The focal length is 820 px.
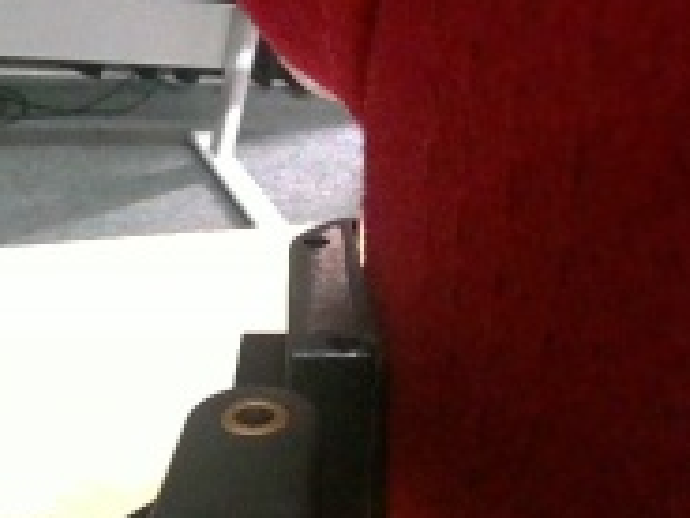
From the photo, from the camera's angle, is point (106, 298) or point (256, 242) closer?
point (106, 298)

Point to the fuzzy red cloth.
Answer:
(684, 242)

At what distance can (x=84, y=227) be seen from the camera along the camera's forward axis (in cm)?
151.7

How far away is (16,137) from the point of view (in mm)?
1749

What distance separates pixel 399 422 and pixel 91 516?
0.29 m

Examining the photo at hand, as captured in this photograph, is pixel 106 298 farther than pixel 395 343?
Yes

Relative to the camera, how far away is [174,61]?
1.71m

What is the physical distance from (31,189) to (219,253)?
1.18 meters

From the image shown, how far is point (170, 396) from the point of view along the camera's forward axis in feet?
1.35

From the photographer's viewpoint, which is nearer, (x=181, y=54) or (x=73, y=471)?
(x=73, y=471)

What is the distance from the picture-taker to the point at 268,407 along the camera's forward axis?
0.08 m

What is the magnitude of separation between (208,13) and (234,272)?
1.27 meters

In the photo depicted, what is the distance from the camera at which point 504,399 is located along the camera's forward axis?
6.6 cm

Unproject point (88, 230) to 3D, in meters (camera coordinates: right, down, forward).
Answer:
(-0.484, -0.053, 1.510)

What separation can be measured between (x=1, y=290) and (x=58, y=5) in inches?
48.70

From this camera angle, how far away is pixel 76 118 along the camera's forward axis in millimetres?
1894

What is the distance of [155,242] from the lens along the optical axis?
0.53 m

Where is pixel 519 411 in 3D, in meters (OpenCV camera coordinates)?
(0.014, 0.012, 0.064)
